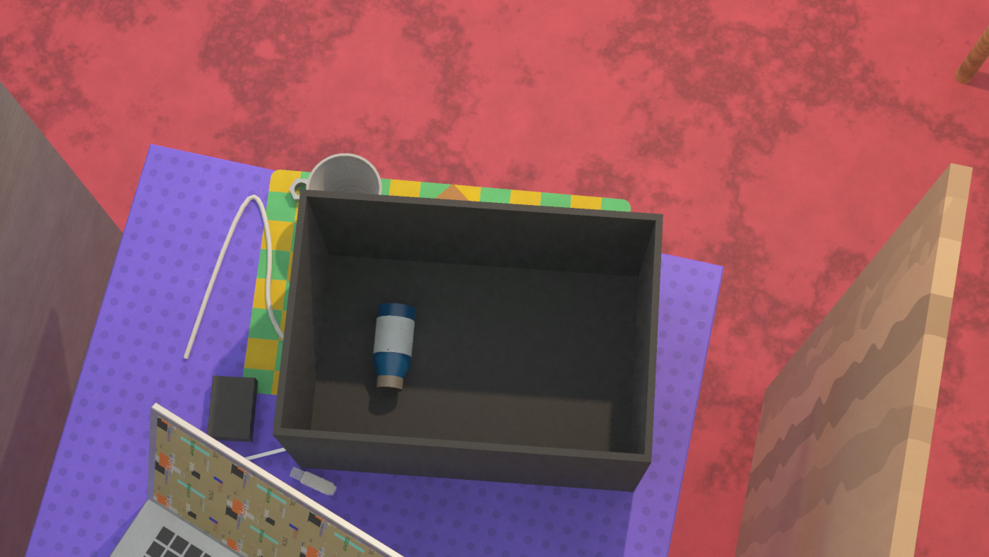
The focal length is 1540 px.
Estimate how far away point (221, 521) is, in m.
1.672
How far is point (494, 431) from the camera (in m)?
1.758
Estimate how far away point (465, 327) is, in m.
1.791
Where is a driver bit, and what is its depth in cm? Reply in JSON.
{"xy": [266, 454], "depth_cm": 174.9}
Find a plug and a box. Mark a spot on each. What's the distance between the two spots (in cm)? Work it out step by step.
Plug: at (314, 481), depth ≈ 173.4 cm
Box: at (232, 408), depth ≈ 174.7 cm
Gap in the image plane ≈ 12.4 cm
Depth gap = 174.7 - 173.4 = 1.3 cm
Straight-line distance = sqrt(gap in the image plane^2 + depth gap^2) = sqrt(12.4^2 + 1.3^2) = 12.5 cm
